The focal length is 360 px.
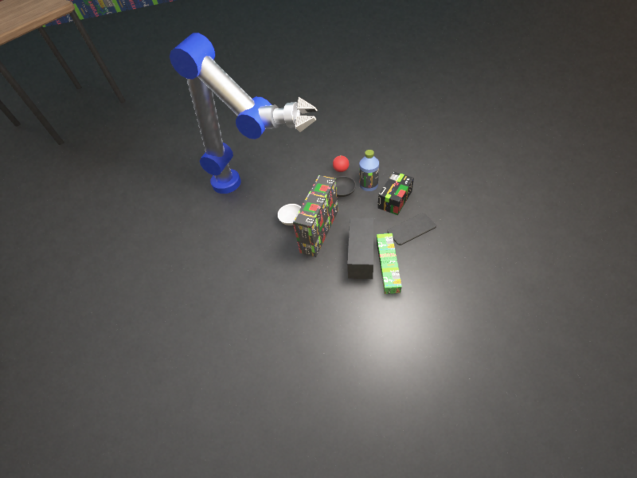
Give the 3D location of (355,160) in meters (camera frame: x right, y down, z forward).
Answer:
(0.147, -0.311, 1.429)

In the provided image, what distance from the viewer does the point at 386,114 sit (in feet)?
5.251

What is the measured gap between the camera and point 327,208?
1145 mm

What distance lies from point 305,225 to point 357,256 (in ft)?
0.576

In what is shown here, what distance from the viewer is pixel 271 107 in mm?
1033

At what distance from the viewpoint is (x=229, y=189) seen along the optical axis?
4.485 feet

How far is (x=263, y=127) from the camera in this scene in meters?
1.064

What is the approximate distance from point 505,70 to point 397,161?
0.841 metres

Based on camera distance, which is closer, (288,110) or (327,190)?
(288,110)

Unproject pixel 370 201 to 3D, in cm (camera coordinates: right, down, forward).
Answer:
(18.6, -13.2, 128.3)

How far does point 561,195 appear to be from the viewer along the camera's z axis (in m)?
1.216

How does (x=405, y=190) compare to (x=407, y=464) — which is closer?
(x=407, y=464)

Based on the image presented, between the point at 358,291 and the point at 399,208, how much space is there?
0.336m

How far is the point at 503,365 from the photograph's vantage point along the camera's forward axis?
89.8cm

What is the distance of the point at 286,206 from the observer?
4.160ft

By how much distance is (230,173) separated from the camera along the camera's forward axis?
4.473ft

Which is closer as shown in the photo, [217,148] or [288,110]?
[288,110]

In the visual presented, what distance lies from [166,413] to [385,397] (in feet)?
1.800

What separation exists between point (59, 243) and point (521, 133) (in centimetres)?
180.6

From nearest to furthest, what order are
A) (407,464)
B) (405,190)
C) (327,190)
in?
(407,464)
(327,190)
(405,190)

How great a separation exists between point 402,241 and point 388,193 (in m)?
0.175

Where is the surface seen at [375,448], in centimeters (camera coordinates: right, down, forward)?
(12.9, 47.3, 81.5)

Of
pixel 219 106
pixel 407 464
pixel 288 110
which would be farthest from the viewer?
pixel 219 106
